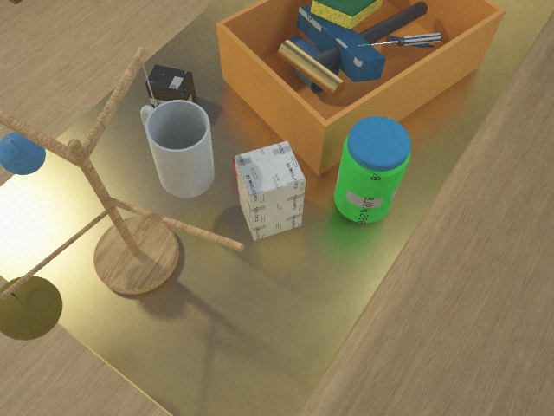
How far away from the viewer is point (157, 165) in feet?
2.044

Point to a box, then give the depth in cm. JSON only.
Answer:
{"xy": [270, 189], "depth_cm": 62.3}

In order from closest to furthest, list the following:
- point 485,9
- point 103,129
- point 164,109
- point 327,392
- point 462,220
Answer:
point 103,129
point 164,109
point 485,9
point 327,392
point 462,220

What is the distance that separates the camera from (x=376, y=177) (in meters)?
0.630

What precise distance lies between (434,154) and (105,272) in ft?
1.747

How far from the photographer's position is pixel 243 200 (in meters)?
0.699

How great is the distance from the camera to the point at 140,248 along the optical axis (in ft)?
2.313

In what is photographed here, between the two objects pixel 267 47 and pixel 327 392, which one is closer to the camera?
pixel 267 47

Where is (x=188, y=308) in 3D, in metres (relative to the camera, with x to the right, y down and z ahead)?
(-0.120, 0.135, 0.677)

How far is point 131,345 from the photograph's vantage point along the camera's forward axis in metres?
0.652

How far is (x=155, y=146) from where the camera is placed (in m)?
0.578

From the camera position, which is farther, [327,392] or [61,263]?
[327,392]

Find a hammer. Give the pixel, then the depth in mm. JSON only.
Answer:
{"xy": [334, 55], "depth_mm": 741}

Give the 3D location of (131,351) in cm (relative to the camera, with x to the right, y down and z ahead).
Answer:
(-18.9, 18.5, 64.8)

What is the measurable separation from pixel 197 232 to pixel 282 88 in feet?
0.964

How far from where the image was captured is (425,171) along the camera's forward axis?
0.789 meters

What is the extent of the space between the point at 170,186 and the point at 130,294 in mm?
159

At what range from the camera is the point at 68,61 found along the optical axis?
2012 millimetres

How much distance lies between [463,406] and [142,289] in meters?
1.073
